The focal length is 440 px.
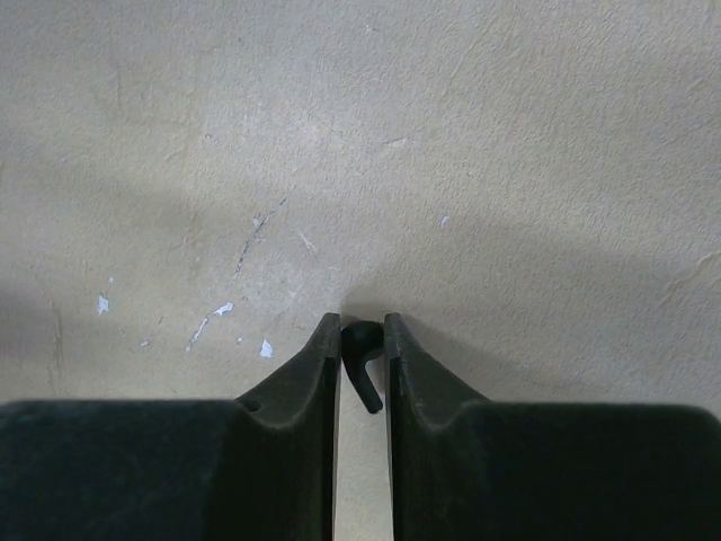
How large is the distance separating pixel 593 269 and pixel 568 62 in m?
0.06

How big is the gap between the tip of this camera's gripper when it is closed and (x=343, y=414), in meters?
0.04

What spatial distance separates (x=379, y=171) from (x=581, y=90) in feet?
0.20

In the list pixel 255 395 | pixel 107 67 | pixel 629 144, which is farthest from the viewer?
pixel 107 67

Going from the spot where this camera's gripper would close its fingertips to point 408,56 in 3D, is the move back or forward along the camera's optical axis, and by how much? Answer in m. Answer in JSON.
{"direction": "back", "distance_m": 0.022}

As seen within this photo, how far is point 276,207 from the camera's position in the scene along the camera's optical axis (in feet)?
0.49

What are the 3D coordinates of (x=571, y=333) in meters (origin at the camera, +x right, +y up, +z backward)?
(0.065, -0.018, -0.141)

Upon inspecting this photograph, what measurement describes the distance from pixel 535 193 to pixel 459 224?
0.080 feet

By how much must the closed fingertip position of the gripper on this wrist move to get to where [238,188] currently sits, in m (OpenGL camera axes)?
(-0.043, 0.046, -0.001)

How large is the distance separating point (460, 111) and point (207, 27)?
8.3 centimetres

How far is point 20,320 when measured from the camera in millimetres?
189

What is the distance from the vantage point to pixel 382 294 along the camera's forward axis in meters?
0.15

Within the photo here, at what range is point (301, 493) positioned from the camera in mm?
62

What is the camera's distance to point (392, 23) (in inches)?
4.97

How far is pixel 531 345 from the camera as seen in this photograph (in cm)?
14.5

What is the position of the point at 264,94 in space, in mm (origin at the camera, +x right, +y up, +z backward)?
(-33, 58, -140)

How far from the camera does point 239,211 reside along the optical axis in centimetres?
15.3

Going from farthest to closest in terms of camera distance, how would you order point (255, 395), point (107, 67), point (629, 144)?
point (107, 67) > point (629, 144) > point (255, 395)

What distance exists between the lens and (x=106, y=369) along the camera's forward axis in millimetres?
187

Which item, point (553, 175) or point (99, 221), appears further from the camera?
point (99, 221)

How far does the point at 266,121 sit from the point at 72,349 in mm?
132

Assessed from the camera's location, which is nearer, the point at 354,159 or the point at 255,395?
the point at 255,395

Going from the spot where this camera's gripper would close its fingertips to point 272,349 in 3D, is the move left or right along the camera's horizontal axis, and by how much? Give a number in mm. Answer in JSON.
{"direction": "left", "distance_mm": 35}

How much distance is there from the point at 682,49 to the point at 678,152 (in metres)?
0.03

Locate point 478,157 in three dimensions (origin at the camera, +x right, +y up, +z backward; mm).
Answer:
(33, 36, -132)

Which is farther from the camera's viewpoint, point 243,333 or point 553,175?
point 243,333

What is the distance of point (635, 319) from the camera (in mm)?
135
